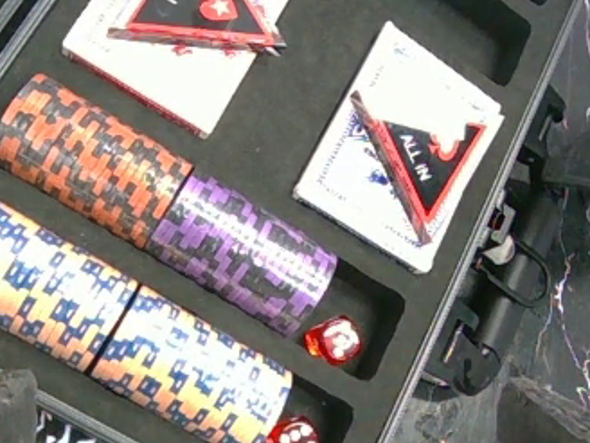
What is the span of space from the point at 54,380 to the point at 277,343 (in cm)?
8.6

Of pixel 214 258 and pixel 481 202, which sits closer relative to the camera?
pixel 214 258

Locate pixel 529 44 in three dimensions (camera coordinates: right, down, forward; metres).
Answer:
(0.112, -0.084, 0.385)

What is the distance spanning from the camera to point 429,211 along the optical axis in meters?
0.331

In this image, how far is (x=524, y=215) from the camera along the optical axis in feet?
1.305

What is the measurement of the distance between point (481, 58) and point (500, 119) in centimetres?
5.3

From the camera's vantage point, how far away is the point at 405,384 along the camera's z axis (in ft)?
1.050

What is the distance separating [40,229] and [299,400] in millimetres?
123

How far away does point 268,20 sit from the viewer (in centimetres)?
32.9

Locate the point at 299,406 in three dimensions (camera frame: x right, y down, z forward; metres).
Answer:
(0.002, 0.076, 0.316)

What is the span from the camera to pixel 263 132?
0.324 metres

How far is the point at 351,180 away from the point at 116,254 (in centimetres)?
10.1

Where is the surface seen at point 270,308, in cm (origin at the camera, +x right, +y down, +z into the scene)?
(-0.9, 3.4, 30.0)

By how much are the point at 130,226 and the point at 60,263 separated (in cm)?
3.1

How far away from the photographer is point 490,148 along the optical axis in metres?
0.360

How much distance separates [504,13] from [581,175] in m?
0.087

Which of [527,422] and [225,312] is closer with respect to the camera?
[527,422]

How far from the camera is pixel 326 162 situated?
0.325 meters

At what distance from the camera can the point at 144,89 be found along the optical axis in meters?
0.307

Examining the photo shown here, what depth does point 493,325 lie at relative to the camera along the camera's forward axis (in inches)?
14.77

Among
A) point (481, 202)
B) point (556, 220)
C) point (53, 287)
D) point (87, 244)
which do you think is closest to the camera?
point (53, 287)

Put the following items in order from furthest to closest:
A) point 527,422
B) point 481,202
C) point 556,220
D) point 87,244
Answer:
point 556,220 > point 481,202 > point 87,244 > point 527,422

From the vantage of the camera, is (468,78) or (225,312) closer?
(225,312)
